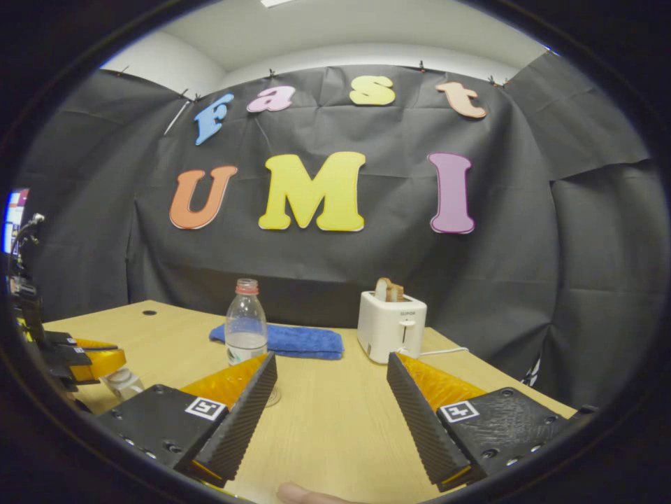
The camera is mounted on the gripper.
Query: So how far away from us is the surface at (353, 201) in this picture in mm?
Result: 707 mm
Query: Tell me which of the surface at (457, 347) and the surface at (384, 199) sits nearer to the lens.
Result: the surface at (457, 347)
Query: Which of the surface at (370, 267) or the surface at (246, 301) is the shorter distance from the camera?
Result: the surface at (246, 301)
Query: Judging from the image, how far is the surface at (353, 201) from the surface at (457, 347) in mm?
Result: 602 mm
